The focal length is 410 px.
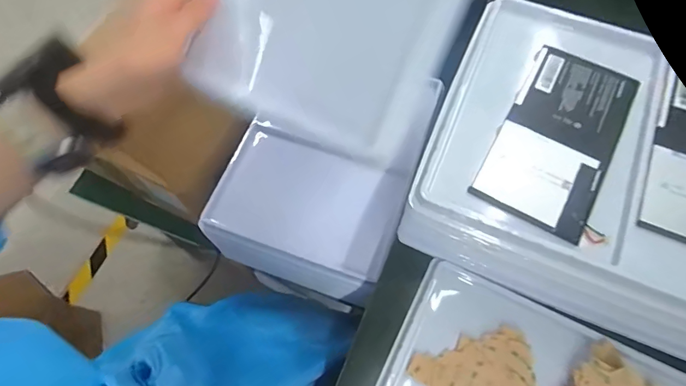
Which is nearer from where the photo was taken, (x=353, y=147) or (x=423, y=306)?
(x=423, y=306)

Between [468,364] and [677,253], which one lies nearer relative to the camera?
[677,253]

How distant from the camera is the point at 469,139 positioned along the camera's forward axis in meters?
0.358

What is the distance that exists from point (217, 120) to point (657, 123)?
472 millimetres

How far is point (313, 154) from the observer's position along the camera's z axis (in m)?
0.725

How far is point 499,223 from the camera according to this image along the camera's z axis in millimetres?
326

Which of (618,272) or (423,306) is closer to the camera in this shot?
(618,272)

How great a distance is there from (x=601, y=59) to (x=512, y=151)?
13.3 cm

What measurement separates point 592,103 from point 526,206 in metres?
0.122

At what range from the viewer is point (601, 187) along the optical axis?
339 millimetres

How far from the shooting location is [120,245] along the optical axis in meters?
1.143

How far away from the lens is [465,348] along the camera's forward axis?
38.6 centimetres

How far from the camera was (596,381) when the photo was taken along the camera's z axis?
358mm

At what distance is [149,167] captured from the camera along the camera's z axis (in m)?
0.509

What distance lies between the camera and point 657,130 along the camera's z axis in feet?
1.177

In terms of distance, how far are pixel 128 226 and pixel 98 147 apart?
91.0 centimetres

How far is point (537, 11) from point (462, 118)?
0.474 feet

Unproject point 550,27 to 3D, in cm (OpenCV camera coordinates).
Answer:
(19.9, -15.9, 39.5)

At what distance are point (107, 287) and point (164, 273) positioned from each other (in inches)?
5.82

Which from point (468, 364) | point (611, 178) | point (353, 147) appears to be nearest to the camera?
point (611, 178)

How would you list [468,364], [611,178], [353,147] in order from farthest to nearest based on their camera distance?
[353,147]
[468,364]
[611,178]

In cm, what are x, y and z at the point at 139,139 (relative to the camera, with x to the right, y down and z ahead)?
(-24.2, -6.4, 48.7)

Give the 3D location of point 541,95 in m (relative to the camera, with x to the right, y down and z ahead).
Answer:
(0.180, -0.088, 0.371)
